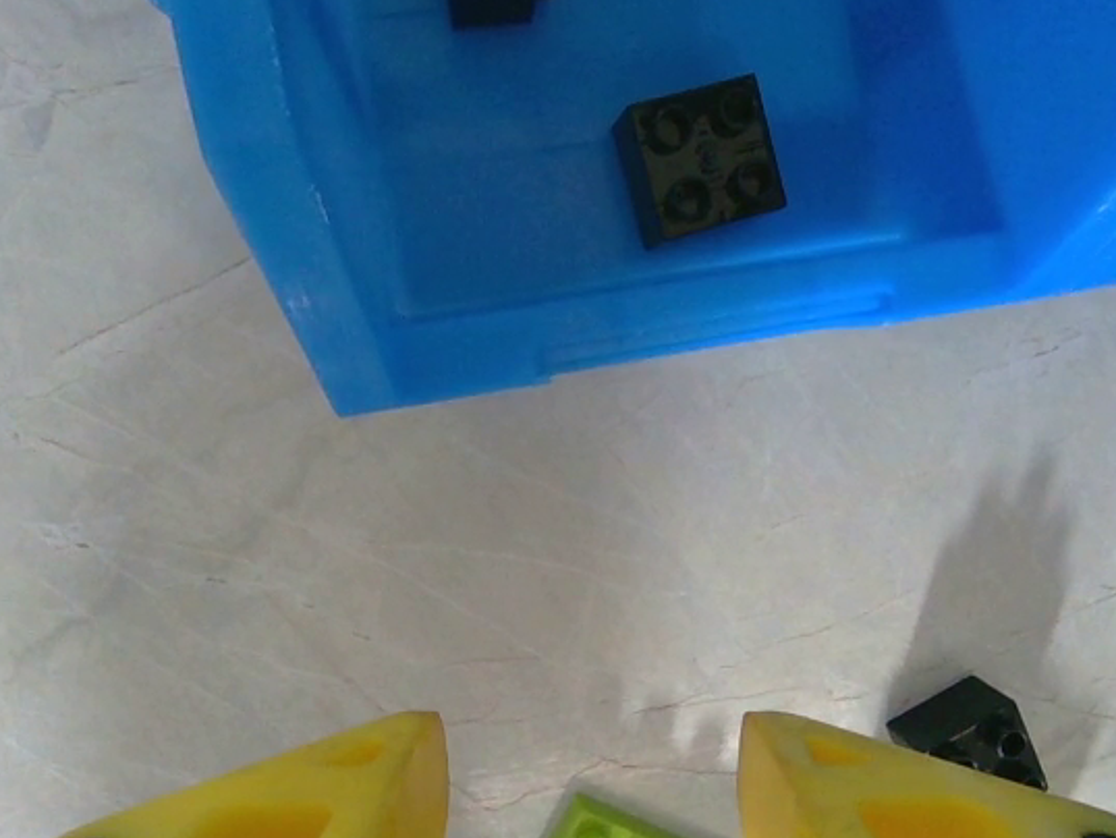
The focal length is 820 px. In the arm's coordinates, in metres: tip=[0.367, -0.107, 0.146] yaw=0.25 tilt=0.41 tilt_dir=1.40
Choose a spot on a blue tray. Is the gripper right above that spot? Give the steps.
Blue tray: at (1000, 119)
Spot straight below the gripper: (504, 544)
Offset right in the picture ≈ 0.098 m
Offset up in the picture ≈ 0.096 m
Picture right, in the arm's axes = (cos(yaw), sin(yaw)) = (cos(0.25), sin(0.25)) = (0.969, 0.247)
Picture up, in the arm's axes = (-sin(yaw), cos(yaw)) = (-0.247, 0.969)
Move = offset right * picture right + offset up * picture up = 0.098 * (0.969, 0.247) + 0.096 * (-0.247, 0.969) = (0.071, 0.117) m
New position = tip + move = (0.367, -0.107) + (0.071, 0.117) = (0.438, 0.010) m
Length of the move = sqrt(0.071^2 + 0.117^2) = 0.137 m
Lined up (within 0.02 m)? 0.137 >= 0.02, so no
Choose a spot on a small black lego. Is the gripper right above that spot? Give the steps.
Small black lego: at (695, 146)
Spot straight below the gripper: (504, 544)
Offset right in the picture ≈ 0.045 m
Offset up in the picture ≈ 0.098 m
Picture right, in the arm's axes = (cos(yaw), sin(yaw)) = (cos(0.25), sin(0.25)) = (0.969, 0.247)
Picture up, in the arm's axes = (-sin(yaw), cos(yaw)) = (-0.247, 0.969)
Move = offset right * picture right + offset up * picture up = 0.045 * (0.969, 0.247) + 0.098 * (-0.247, 0.969) = (0.019, 0.106) m
New position = tip + move = (0.367, -0.107) + (0.019, 0.106) = (0.386, -0.001) m
Length of the move = sqrt(0.019^2 + 0.106^2) = 0.108 m
Lined up (within 0.02 m)? 0.108 >= 0.02, so no
